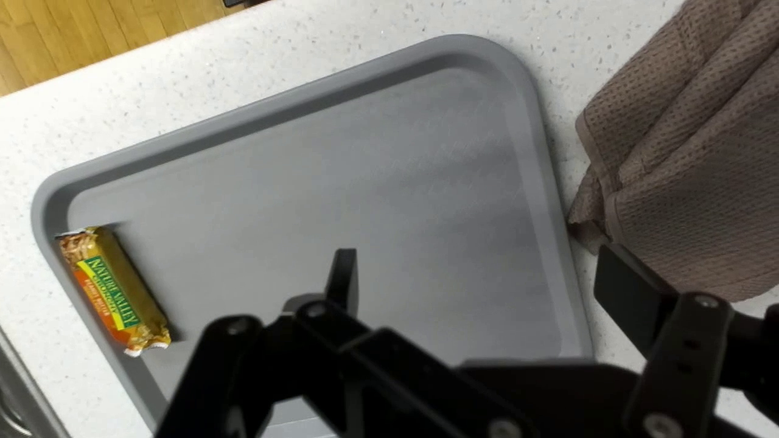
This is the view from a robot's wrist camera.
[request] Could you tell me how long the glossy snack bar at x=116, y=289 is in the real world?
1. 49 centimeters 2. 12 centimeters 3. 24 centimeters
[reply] 2.
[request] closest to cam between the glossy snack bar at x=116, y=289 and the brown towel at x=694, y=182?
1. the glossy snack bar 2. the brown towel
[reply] 2.
